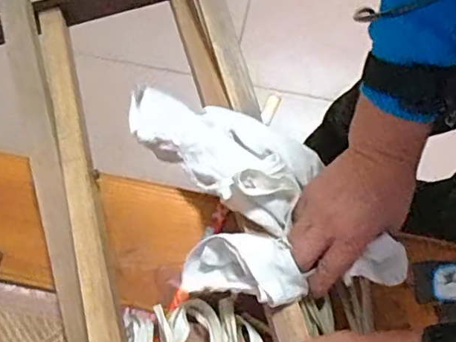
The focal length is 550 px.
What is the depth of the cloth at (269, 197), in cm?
50.3
